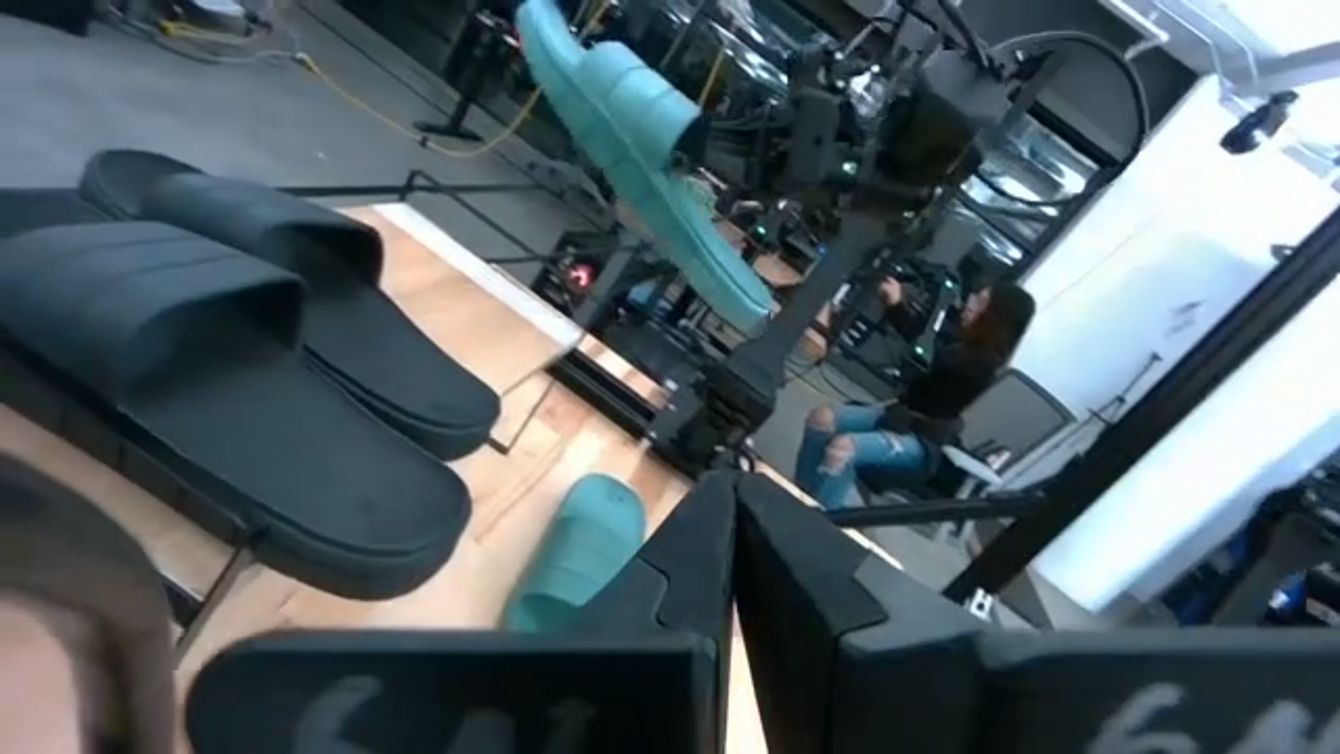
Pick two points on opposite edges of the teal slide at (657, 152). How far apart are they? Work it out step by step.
Real size: about 7.0 cm
Opposite edges: (613, 187), (692, 125)
Apparent size = sqrt((692 - 613)^2 + (187 - 125)^2) = 100 px
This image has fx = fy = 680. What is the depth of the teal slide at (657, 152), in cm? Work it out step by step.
Distance from the camera = focal length * real size / apparent size = 680 * 7.0 / 100 = 47.6 cm
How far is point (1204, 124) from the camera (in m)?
3.90
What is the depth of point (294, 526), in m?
0.24
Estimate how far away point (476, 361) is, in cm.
46.5
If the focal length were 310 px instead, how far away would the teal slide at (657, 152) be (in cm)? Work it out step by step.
Distance from the camera = focal length * real size / apparent size = 310 * 7.0 / 100 = 21.7 cm
